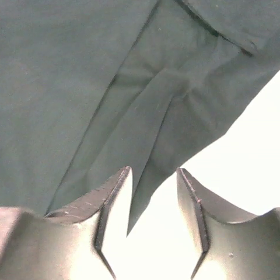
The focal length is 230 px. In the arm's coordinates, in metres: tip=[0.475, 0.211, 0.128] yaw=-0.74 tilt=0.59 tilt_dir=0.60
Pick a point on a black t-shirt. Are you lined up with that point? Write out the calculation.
Black t-shirt: pixel (85, 87)
Spot straight below the gripper: (139, 128)
Gap right in the image ≈ -0.056 m
Gap up in the image ≈ 0.046 m
Image right, in the arm's axes = (cos(yaw), sin(yaw)) = (cos(-0.74), sin(-0.74)) = (0.738, -0.674)
Image up, in the arm's axes = (-sin(yaw), cos(yaw)) = (0.674, 0.738)
Move = gap right · image right + gap up · image up = -0.056 · (0.738, -0.674) + 0.046 · (0.674, 0.738) = (-0.010, 0.072) m
New position = tip + move = (0.475, 0.211) + (-0.010, 0.072) = (0.465, 0.283) m
Distance to move = √((-0.010)² + 0.072²) = 0.073 m
Lined up (within 0.02 m)? 0.073 ≥ 0.02, so no
